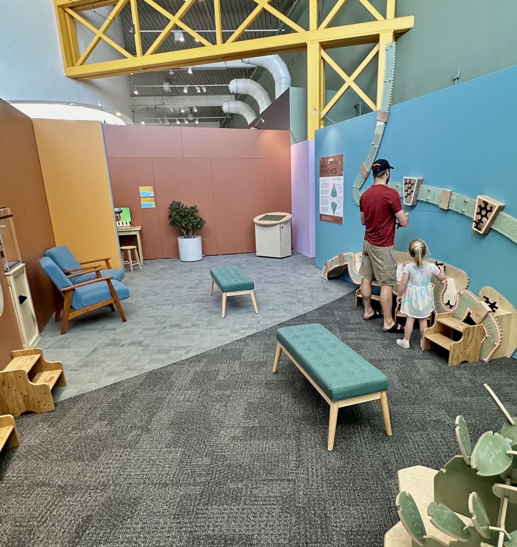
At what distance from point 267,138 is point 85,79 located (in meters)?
4.24

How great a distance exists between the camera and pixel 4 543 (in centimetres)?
179

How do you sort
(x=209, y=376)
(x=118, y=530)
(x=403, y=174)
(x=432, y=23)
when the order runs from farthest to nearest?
(x=432, y=23) > (x=403, y=174) > (x=209, y=376) > (x=118, y=530)

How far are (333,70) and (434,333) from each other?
737 cm

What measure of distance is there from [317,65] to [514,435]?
24.5ft

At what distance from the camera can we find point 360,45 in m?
7.60

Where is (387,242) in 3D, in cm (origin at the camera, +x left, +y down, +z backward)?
(-148, -35, -415)

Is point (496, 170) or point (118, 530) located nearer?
point (118, 530)

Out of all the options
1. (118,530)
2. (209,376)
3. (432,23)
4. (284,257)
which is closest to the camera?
(118,530)

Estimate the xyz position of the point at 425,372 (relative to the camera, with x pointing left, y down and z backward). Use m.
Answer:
(-1.50, 0.89, -3.17)

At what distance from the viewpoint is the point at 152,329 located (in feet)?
14.9

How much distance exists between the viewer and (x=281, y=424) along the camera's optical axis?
257 centimetres

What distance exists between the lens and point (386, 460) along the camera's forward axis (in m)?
2.16

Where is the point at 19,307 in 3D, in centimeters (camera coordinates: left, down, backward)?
(244, 36, -385)

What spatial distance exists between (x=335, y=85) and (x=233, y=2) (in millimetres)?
3703

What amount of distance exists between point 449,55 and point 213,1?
21.2 ft

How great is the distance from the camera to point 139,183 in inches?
347

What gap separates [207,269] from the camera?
7839mm

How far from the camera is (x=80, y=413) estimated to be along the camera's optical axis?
2858 millimetres

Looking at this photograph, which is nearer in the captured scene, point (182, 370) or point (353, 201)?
point (182, 370)

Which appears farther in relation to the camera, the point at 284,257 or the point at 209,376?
the point at 284,257

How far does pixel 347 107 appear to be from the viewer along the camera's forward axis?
843 centimetres

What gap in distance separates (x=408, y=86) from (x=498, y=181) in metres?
3.70
